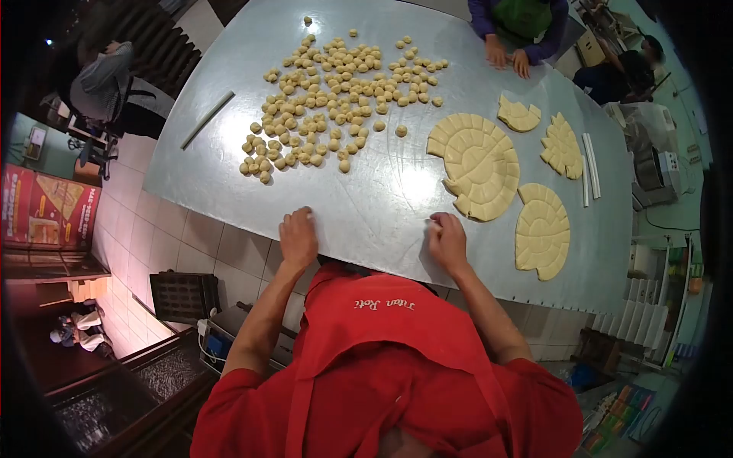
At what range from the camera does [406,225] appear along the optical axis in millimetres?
600

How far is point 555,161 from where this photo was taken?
58.4 centimetres

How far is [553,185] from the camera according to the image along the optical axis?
0.59m

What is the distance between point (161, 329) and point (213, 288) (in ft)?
3.13

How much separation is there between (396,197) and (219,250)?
1.40 metres

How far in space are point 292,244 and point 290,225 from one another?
0.161 feet

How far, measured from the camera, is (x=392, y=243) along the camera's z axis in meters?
0.59

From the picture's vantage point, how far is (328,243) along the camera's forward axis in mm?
596

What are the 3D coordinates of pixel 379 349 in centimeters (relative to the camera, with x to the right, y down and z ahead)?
(2.3, 15.2, 25.5)

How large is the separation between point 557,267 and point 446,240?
0.49m

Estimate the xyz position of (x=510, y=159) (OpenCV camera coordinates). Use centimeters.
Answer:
(46.1, -19.7, 59.6)

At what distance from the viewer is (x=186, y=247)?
1448mm

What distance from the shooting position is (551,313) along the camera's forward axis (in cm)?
128.8

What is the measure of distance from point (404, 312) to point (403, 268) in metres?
0.28

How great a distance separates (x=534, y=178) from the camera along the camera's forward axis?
0.61 m

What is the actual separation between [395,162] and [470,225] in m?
0.27

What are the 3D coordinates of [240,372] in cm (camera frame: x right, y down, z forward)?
(-18.4, 23.0, 27.3)

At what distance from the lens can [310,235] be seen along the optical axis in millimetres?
549
